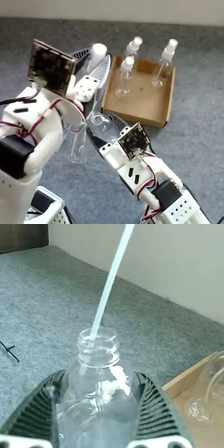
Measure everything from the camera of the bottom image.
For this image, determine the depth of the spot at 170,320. 426 mm.
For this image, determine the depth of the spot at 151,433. 82 mm.
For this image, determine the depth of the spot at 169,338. 380 mm.
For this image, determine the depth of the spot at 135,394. 110 mm.
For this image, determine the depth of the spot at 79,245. 614 mm.
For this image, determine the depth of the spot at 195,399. 279 mm.
